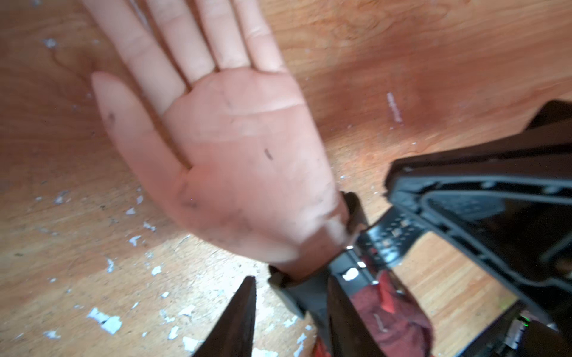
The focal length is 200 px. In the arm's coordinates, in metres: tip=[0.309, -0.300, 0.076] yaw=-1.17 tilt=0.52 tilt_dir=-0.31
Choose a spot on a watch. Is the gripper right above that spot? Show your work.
Watch: at (301, 293)
Spot straight below the gripper: (280, 270)
Error right in the image ~ 0.009 m
Error up in the image ~ -0.009 m
Image right, in the arm's axes = (cos(yaw), sin(yaw)) = (cos(-1.17), sin(-1.17)) = (0.390, -0.921)
Image up, in the arm's axes = (-sin(yaw), cos(yaw)) = (0.921, 0.390)
Move = error right * image right + error up * image up = 0.009 * (0.390, -0.921) + (-0.009) * (0.921, 0.390) = (-0.005, -0.012) m
Goal = tip + move = (0.309, -0.300) + (-0.005, -0.012) = (0.304, -0.312) m
Length of the move = sqrt((-0.005)**2 + (-0.012)**2) = 0.013 m
Lined up (within 0.02 m)? 0.013 < 0.02, so yes
